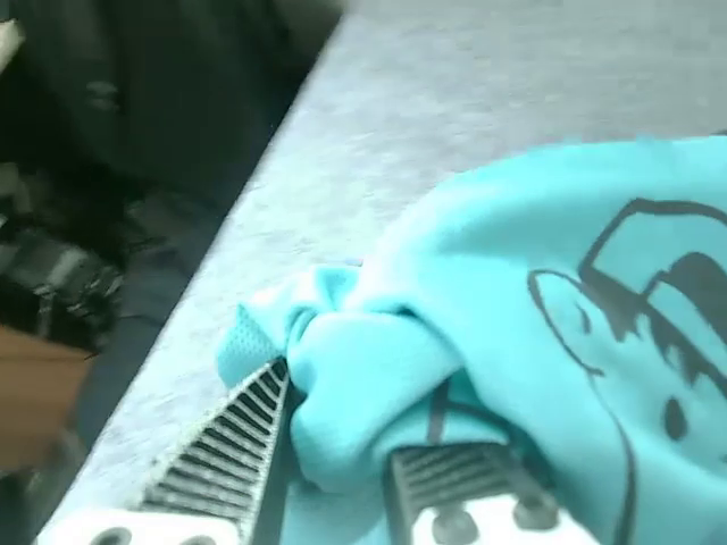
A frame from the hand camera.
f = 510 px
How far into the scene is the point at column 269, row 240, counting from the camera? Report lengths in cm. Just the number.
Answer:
39
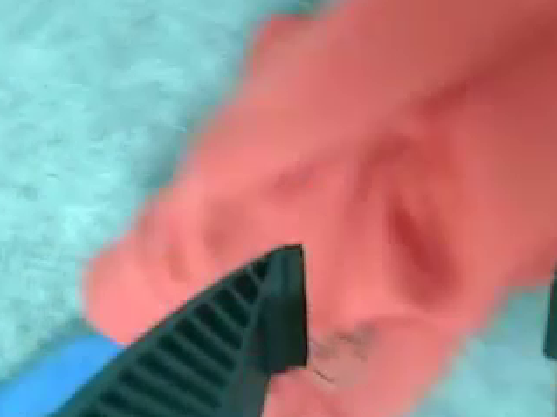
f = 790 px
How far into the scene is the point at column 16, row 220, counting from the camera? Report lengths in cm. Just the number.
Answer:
28
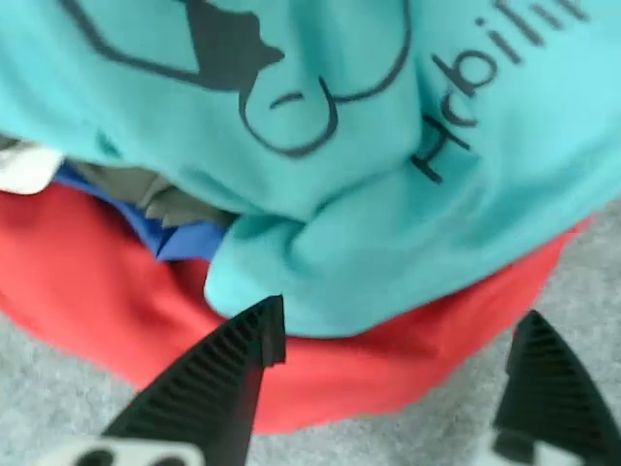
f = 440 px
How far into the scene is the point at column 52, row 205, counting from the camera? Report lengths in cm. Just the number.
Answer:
16
